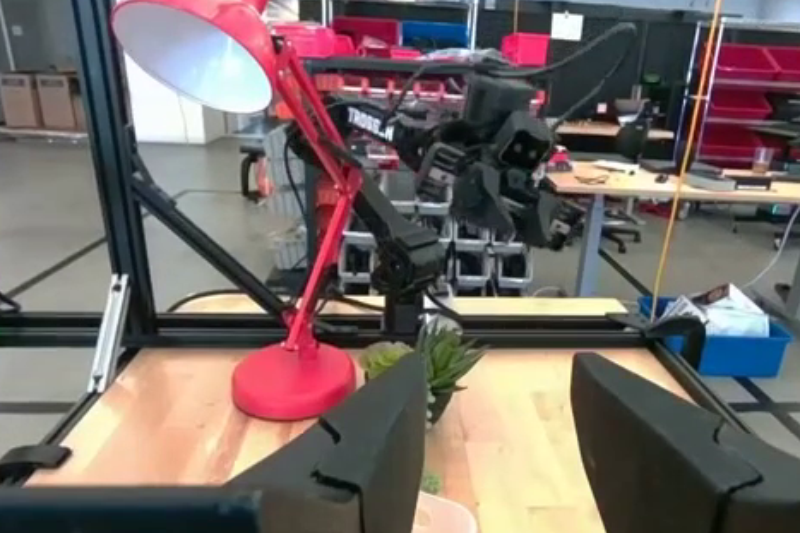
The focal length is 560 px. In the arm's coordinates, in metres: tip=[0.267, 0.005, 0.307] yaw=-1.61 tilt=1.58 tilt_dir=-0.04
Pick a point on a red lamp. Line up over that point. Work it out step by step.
Red lamp: at (194, 36)
Spot straight below the gripper: below the picture
Offset right in the picture ≈ -0.199 m
Offset up in the picture ≈ 0.355 m
Picture right, in the arm's axes = (cos(yaw), sin(yaw)) = (cos(-1.61), sin(-1.61)) = (-0.039, -0.999)
Picture up, in the arm's axes = (-sin(yaw), cos(yaw)) = (0.999, -0.039)
Move = offset right × picture right + offset up × picture up = -0.199 × (-0.039, -0.999) + 0.355 × (0.999, -0.039) = (0.362, 0.185) m
New position = tip + move = (0.267, 0.005) + (0.362, 0.185) = (0.629, 0.190) m
Distance to move = √(0.362² + 0.185²) = 0.407 m
Lined up already (within 0.02 m)? 0.407 ≥ 0.02, so no
